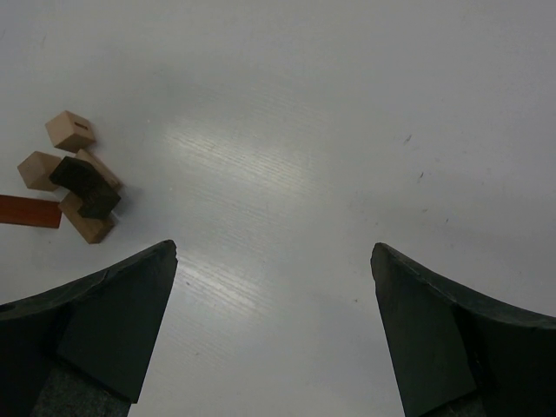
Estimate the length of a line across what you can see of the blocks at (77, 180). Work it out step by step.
Actual size ≈ 6.7 cm
Opposite edges: (60, 162), (109, 214)
Size in pixels = √((109 - 60)² + (214 - 162)²) = 71 px
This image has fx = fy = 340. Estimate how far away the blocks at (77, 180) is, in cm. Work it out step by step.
Depth = focal length · actual size / size in pixels = 340 · 6.7 / 71 = 32.1 cm
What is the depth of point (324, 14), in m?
0.332
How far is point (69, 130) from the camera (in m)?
0.350
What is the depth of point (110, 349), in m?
0.095
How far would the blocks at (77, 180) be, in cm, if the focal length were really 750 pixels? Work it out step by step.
Depth = focal length · actual size / size in pixels = 750 · 6.7 / 71 = 70.8 cm
